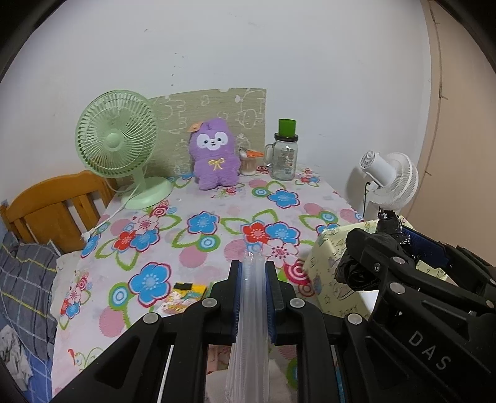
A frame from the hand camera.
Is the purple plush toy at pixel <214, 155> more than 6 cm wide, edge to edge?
yes
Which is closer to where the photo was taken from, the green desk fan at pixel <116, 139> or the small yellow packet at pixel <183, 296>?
the small yellow packet
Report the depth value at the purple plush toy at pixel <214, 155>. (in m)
about 0.505 m
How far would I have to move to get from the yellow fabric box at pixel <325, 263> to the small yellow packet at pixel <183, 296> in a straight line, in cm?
about 20.0 cm
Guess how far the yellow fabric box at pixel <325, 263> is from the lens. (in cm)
about 23.0 cm
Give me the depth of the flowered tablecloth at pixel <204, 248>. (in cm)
about 35.8 cm
